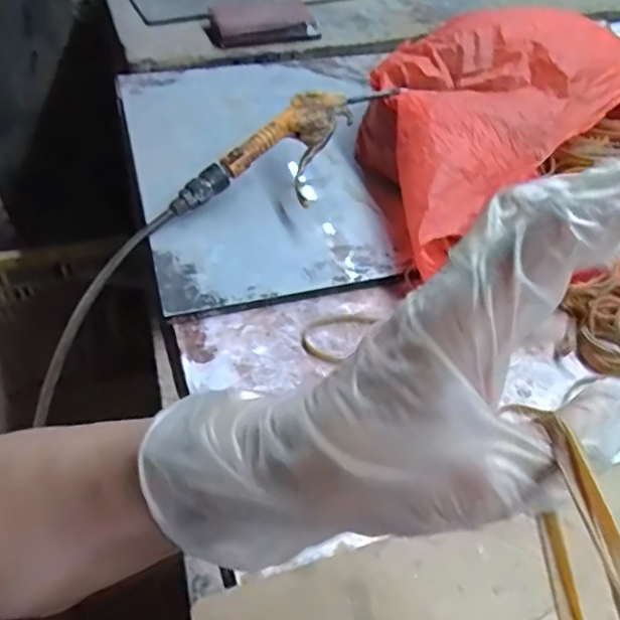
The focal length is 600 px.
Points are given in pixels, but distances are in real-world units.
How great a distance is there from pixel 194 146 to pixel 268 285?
10.86 inches

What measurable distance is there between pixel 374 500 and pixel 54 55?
1093mm

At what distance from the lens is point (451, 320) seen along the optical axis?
16.8cm

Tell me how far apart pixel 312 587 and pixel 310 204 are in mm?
339

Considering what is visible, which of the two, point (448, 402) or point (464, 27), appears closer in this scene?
point (448, 402)

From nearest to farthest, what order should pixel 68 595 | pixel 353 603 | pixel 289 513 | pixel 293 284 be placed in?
1. pixel 289 513
2. pixel 68 595
3. pixel 353 603
4. pixel 293 284

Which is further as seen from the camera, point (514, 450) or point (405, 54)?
point (405, 54)

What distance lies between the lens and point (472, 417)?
0.540 ft

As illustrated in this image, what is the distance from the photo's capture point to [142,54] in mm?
770

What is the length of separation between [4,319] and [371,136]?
84.5cm

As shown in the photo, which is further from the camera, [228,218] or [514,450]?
[228,218]

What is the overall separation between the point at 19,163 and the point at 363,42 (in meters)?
0.73

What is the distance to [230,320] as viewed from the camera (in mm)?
482

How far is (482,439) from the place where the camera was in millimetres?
163

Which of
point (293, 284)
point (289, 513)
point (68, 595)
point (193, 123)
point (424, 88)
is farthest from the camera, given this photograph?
point (193, 123)

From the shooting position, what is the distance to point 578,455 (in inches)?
6.21

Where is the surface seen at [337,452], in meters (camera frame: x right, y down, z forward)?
(0.008, 0.041, 0.171)

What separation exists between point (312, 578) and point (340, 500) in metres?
0.20

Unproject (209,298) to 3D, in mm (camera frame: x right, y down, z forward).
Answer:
(-82, -9, 487)

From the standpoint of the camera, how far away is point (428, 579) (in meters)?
0.35

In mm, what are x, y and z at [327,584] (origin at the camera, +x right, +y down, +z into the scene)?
(10, 157, 341)

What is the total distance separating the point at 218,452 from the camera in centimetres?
19.4

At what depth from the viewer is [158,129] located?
682 mm
